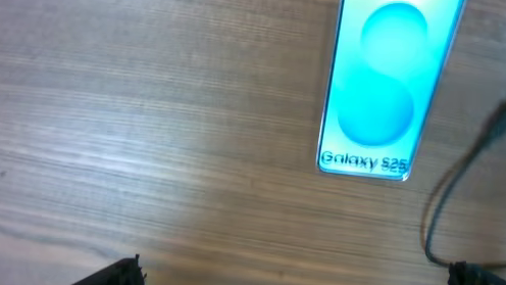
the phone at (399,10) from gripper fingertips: 16 cm.
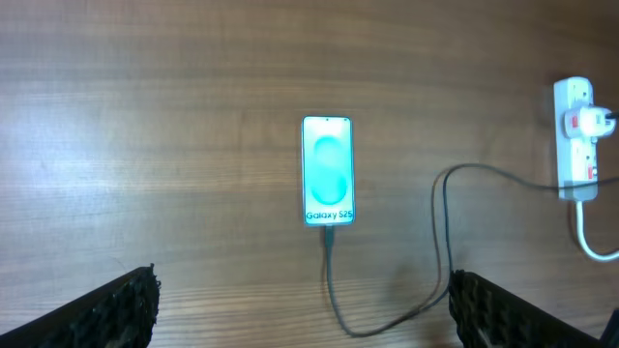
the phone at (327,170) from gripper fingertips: 33 cm.
